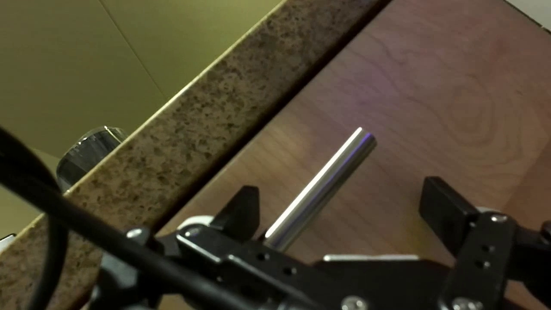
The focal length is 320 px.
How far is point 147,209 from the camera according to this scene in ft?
0.491

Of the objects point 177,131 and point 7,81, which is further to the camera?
point 7,81

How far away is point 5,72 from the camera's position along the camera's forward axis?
2.418m

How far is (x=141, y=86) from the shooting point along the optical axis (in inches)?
140.66

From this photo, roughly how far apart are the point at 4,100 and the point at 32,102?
0.202 m

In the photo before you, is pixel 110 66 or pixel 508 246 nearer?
pixel 508 246

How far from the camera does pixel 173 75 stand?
147.07 inches

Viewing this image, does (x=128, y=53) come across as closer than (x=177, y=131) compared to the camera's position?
No

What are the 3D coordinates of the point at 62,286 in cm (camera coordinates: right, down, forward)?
(-9.4, 5.7, 13.9)

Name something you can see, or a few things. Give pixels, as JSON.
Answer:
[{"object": "silver bar handle", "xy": [320, 189]}]

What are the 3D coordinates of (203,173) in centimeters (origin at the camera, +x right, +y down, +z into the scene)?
(-3.7, 0.9, 15.7)

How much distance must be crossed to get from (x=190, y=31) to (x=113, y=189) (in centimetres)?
358.5

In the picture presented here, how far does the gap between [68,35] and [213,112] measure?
10.091 feet

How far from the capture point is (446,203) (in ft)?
0.448

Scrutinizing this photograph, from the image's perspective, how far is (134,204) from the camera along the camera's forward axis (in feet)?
0.491

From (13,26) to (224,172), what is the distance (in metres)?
2.929

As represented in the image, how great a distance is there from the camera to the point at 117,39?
114.64 inches

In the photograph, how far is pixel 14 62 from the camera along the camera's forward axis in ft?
7.935
